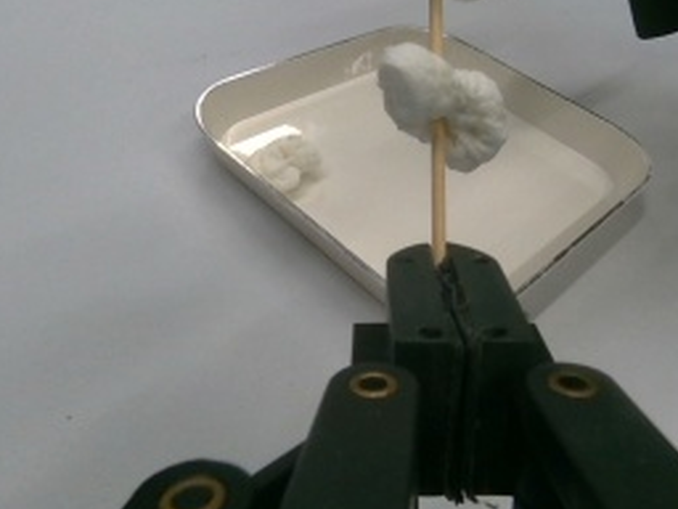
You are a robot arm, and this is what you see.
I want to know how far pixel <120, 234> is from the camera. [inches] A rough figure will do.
around 8 inches
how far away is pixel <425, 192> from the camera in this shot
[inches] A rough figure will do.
around 9 inches
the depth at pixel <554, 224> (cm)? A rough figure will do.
around 22 centimetres
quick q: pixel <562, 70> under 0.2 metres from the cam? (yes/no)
no
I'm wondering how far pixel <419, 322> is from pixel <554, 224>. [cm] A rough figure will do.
around 16 centimetres
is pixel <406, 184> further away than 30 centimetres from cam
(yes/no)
no
